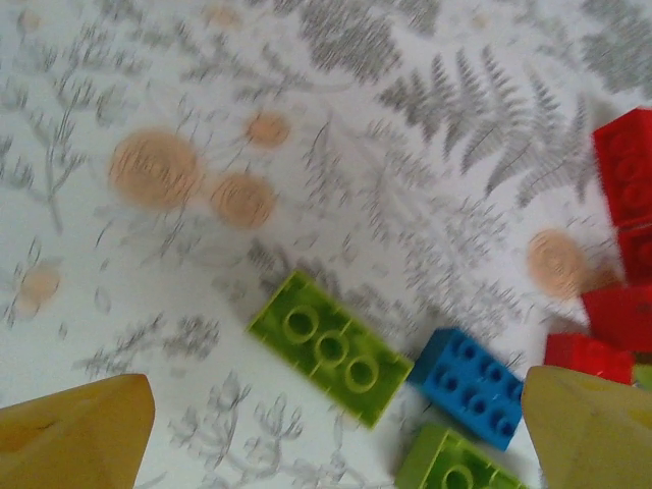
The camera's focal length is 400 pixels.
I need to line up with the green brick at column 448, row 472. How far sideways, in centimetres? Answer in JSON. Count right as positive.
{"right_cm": 4.7}
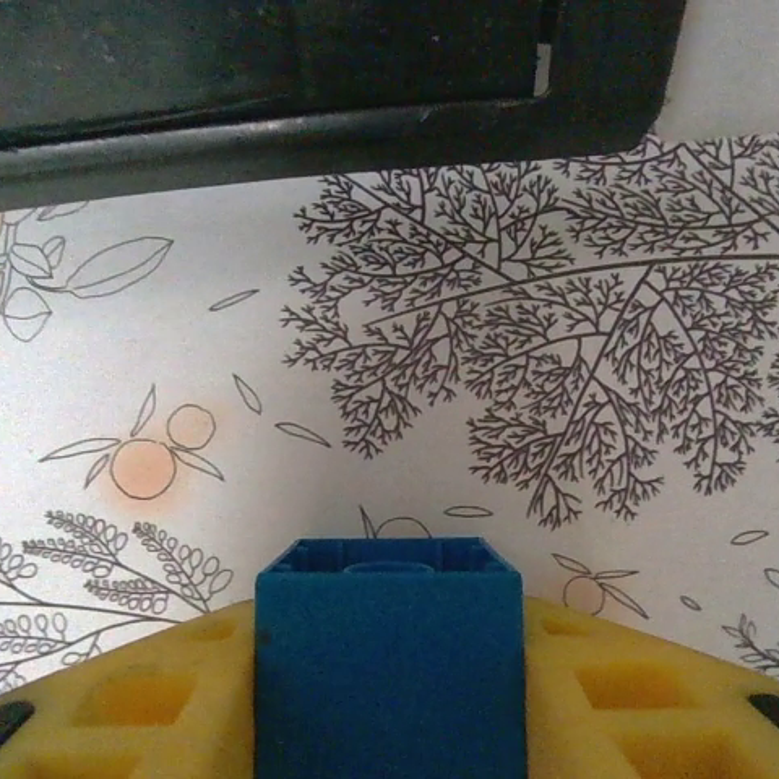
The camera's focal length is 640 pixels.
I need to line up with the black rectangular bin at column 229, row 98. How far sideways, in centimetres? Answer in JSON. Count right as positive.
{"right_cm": -2.0}
